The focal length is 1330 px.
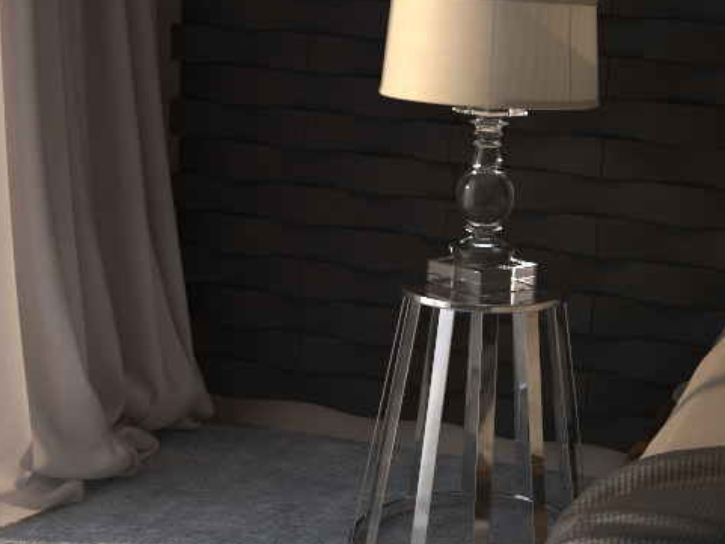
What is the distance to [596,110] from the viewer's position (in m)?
3.22

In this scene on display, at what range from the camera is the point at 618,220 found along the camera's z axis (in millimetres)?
3217

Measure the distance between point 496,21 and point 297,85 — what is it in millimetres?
1080

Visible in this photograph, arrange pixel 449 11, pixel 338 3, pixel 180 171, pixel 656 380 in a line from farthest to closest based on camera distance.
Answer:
pixel 180 171 → pixel 338 3 → pixel 656 380 → pixel 449 11

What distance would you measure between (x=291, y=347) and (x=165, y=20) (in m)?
0.95

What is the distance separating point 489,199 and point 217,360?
4.04ft

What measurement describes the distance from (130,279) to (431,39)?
47.9 inches

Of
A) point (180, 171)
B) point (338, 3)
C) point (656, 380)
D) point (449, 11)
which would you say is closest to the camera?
point (449, 11)

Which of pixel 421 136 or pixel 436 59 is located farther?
pixel 421 136

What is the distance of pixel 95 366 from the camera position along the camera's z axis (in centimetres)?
343

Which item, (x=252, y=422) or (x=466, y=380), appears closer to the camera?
(x=466, y=380)

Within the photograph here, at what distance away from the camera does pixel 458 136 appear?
3347 millimetres

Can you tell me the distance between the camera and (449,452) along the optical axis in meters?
3.61

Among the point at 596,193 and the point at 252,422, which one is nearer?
the point at 596,193

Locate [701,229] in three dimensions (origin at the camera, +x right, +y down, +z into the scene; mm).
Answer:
(820, -99, 3156)

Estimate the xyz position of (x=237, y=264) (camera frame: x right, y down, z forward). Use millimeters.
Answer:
(-328, -23, 3721)

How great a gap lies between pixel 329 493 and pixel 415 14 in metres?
1.28

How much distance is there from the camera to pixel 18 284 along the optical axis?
318cm

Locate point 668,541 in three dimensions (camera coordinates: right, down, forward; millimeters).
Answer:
(353, 315, 1527)

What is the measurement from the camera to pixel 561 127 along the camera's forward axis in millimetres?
3243

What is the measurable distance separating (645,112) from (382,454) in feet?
3.35

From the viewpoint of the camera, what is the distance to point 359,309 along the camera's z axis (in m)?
3.55

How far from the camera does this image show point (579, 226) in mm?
3262
